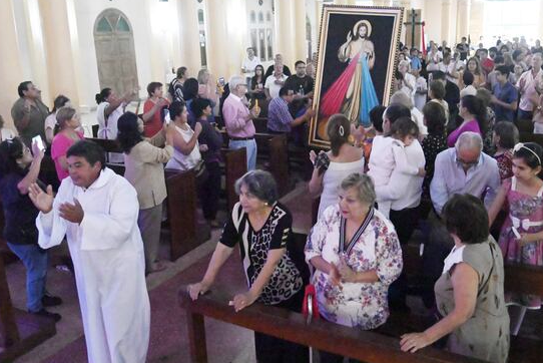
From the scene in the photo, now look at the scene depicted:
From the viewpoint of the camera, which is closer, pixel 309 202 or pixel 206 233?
pixel 206 233

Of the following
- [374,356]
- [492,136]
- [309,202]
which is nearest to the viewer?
[374,356]

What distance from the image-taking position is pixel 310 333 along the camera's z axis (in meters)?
2.78

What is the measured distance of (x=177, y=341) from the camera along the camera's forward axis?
4242 mm

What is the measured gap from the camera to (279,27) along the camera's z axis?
47.4 feet

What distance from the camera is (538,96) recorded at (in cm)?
698

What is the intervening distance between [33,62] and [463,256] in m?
13.5

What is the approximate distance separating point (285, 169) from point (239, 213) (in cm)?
438

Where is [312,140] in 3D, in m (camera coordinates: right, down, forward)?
(0.48, -0.48, 6.62)

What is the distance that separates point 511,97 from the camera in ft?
25.3

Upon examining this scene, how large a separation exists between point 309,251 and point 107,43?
14.2m

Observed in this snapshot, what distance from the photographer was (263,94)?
31.6 ft

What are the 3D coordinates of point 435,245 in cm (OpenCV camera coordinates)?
(103, 40, 347)

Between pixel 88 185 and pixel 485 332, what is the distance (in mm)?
2345

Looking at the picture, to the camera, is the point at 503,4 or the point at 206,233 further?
the point at 503,4

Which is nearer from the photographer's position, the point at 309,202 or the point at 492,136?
the point at 492,136

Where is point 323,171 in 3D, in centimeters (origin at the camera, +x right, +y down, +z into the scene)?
(40, -7, 431)

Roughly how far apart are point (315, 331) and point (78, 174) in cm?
162

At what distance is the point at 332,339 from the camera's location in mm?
2713

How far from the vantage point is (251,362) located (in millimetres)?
3910

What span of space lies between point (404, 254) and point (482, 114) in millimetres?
1844

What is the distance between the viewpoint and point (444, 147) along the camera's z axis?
15.1 ft

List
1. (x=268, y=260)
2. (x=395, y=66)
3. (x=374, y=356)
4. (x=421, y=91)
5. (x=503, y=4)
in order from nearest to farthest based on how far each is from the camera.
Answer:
(x=374, y=356), (x=268, y=260), (x=395, y=66), (x=421, y=91), (x=503, y=4)
